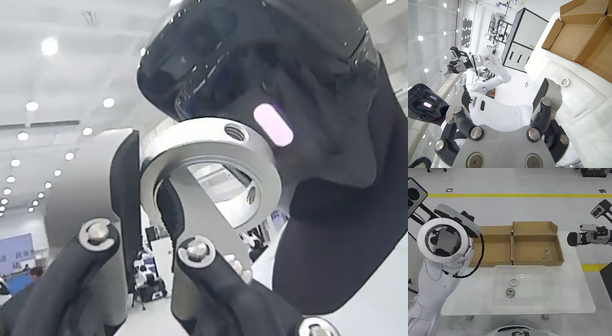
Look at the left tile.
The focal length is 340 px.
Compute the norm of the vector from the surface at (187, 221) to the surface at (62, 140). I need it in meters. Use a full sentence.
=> The actual distance between the surface at (187, 221) and the surface at (62, 140) is close to 7.568 meters.
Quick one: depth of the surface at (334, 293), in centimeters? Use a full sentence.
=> The estimated depth of the surface at (334, 293) from the camera is 25.6 centimeters.
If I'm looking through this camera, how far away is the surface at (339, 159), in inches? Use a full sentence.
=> Relative to the camera, the surface at (339, 159) sits at a depth of 10.7 inches.
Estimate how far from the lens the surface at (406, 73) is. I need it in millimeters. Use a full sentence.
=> The range from the camera to the surface at (406, 73) is 5646 millimeters.
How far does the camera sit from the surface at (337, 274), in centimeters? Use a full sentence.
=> The surface at (337, 274) lies at roughly 26.6 centimeters from the camera.
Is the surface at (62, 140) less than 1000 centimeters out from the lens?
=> Yes.
